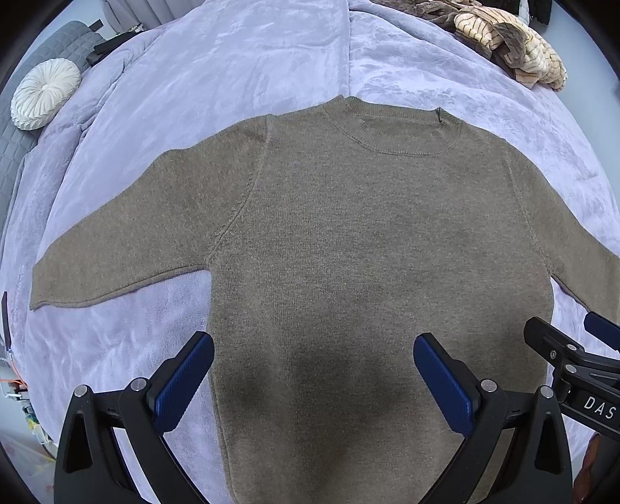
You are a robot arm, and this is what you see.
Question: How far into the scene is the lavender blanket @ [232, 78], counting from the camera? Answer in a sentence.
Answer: The camera sees the lavender blanket @ [232, 78] at a depth of 27.4 cm.

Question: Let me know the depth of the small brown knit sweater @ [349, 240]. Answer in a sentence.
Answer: The depth at the small brown knit sweater @ [349, 240] is 22.0 cm.

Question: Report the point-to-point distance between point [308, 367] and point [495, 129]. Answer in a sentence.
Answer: A string stretched from point [308, 367] to point [495, 129] would measure 41.3 cm.

